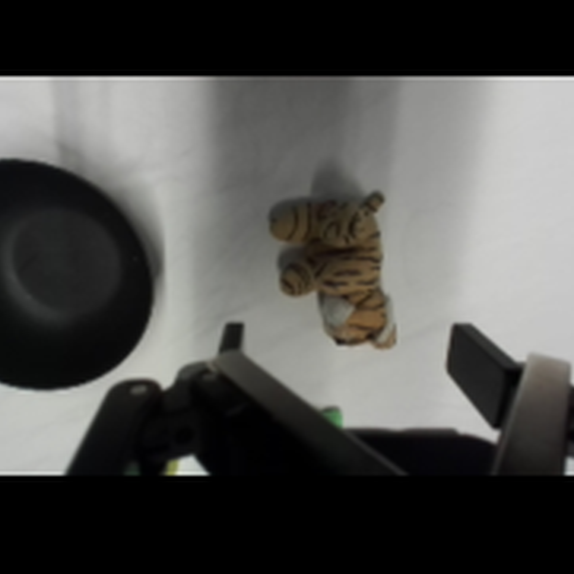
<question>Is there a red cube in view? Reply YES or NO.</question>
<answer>NO</answer>
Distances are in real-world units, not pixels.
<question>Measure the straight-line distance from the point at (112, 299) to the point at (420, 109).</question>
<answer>around 31.5 cm</answer>
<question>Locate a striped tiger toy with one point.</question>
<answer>(337, 267)</answer>
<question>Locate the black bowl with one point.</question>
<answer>(33, 271)</answer>
